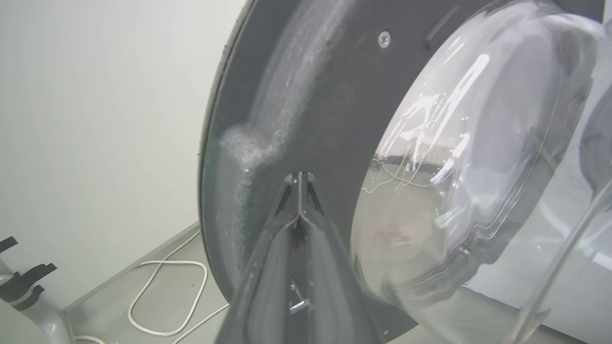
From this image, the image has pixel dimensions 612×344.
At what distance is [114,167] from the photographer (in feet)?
2.075

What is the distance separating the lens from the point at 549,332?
0.468 m

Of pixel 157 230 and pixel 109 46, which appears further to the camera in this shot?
pixel 157 230

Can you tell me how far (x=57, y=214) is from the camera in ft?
1.846

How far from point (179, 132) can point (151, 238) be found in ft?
1.195

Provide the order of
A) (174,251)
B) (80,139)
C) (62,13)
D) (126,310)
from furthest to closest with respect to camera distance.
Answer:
(174,251)
(126,310)
(80,139)
(62,13)

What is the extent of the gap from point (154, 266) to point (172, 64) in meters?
0.682

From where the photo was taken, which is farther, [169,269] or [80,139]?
[169,269]

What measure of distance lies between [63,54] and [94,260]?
55.5 centimetres

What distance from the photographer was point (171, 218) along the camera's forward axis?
0.798 metres

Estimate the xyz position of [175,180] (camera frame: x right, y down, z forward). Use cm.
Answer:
(-42.5, 5.0, 77.1)

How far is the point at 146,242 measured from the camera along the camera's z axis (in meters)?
0.757

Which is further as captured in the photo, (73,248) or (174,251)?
(174,251)

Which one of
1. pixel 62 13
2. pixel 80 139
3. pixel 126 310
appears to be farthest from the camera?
pixel 126 310

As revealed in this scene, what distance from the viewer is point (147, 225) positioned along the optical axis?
0.745 metres

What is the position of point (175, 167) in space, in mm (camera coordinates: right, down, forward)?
(-417, 7, 760)

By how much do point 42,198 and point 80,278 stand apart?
268mm

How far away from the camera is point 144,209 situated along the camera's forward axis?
2.370 ft

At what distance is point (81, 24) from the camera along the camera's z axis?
495 millimetres

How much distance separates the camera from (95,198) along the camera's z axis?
24.39 inches

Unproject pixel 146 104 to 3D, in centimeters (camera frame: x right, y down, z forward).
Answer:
(-44.0, -17.0, 64.5)

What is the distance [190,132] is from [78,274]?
51.2 cm

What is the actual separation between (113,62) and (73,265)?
56.2cm
